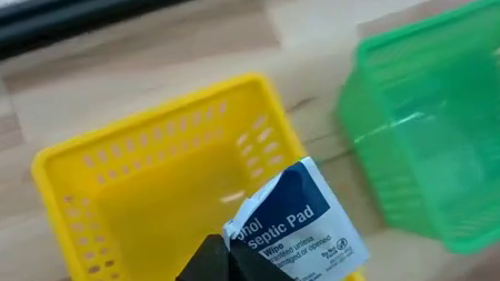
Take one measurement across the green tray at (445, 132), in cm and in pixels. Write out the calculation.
True size ≈ 11.9 cm
Edges: (443, 13), (443, 243)
Apparent size = 243 − 13 = 230 px
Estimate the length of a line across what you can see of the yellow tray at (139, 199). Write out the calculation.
True size ≈ 11.5 cm
Edges: (60, 246), (304, 153)
Apparent size = √((304 − 60)² + (246 − 153)²) = 261 px
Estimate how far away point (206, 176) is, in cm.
21.5
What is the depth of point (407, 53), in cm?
20.4
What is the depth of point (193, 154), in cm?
21.5
